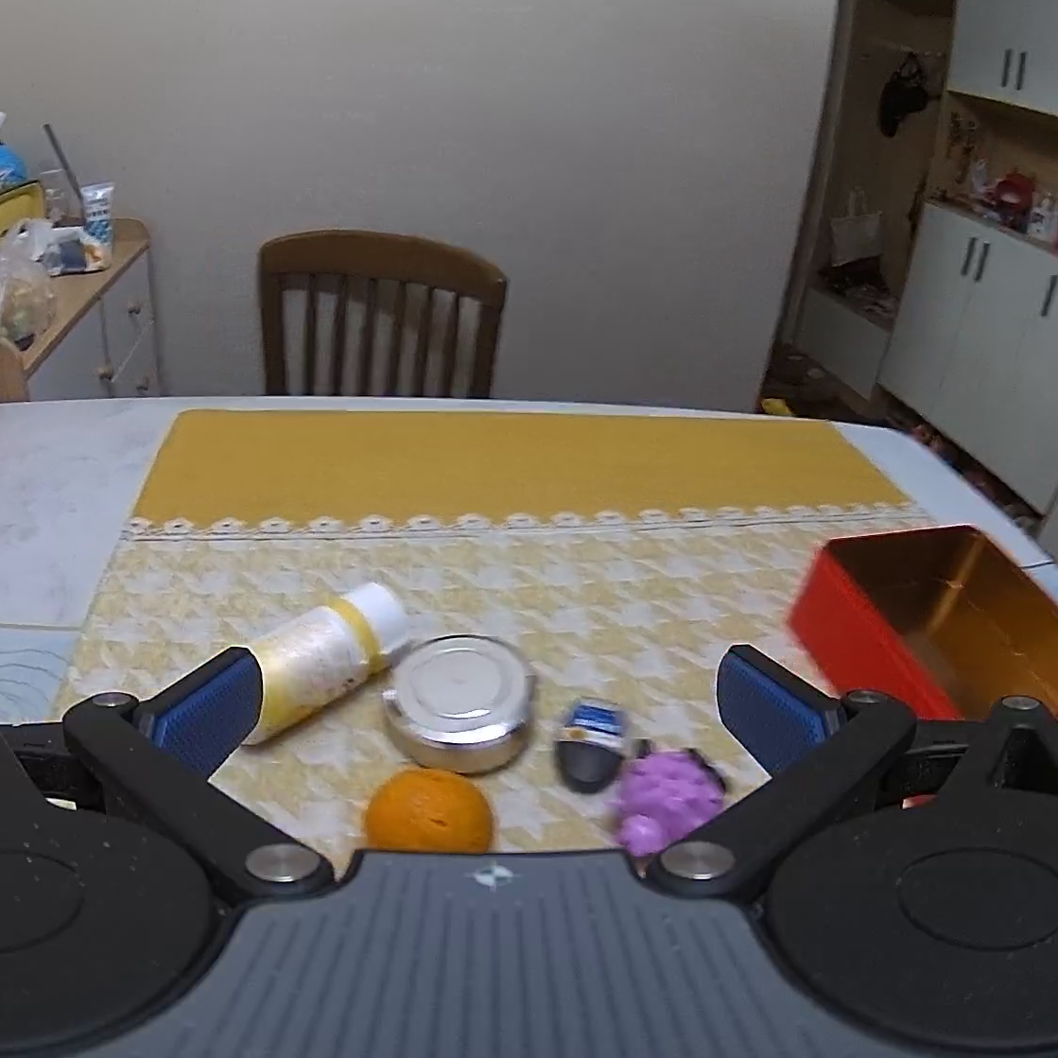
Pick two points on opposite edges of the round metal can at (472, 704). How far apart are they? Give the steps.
True size ≈ 7.2 cm
Edges: (384, 694), (529, 711)
Size in pixels = √((529 − 384)² + (711 − 694)²) = 146 px
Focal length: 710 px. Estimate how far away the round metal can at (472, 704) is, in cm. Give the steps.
Depth = focal length × true size ÷ size in pixels = 710 × 7.2 ÷ 146 = 35.0 cm
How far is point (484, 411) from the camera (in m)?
0.659
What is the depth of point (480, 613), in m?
0.431
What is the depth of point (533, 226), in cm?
124.9
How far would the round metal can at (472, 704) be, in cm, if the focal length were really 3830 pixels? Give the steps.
Depth = focal length × true size ÷ size in pixels = 3830 × 7.2 ÷ 146 = 188.9 cm
